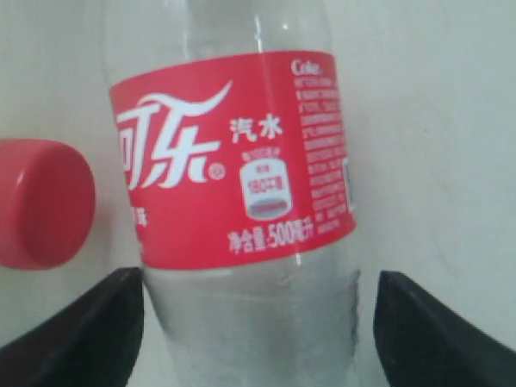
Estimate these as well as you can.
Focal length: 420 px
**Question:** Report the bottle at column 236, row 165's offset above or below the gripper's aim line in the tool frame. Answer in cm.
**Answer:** A correction of 4.6 centimeters up.

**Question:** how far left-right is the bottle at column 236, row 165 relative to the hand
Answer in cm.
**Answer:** Should be 0.6 centimeters left.

